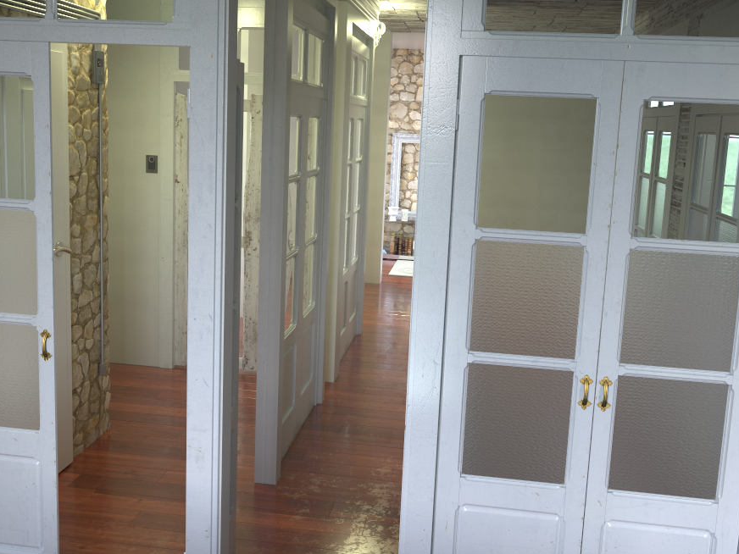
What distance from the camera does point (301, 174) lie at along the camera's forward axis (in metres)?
4.32

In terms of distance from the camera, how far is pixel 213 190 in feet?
8.52

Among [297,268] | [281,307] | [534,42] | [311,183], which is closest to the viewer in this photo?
[534,42]

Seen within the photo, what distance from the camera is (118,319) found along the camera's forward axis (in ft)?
19.2

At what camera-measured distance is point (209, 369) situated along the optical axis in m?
2.73

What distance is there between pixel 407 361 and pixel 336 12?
9.50 feet

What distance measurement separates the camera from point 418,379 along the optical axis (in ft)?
8.61

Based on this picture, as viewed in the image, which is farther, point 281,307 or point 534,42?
point 281,307

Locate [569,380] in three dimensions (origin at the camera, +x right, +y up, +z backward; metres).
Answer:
(0.68, -0.35, -2.58)

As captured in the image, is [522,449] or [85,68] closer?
[522,449]

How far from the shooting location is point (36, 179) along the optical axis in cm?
270

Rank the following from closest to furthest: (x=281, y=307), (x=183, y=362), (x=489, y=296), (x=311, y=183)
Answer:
(x=489, y=296)
(x=281, y=307)
(x=311, y=183)
(x=183, y=362)

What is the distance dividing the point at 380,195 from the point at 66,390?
17.7ft

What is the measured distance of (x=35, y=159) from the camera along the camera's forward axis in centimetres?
269

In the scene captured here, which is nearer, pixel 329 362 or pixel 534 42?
pixel 534 42

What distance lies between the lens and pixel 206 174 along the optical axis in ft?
8.50

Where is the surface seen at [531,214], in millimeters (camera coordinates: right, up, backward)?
(540, 207, -2484)

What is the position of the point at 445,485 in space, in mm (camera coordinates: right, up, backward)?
(268, -736, -2700)

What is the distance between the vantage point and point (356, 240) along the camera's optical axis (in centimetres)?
670

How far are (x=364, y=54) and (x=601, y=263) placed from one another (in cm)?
425

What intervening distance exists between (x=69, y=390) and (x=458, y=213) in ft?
8.76

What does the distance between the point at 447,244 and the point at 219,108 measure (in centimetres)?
91

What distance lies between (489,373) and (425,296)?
352 millimetres
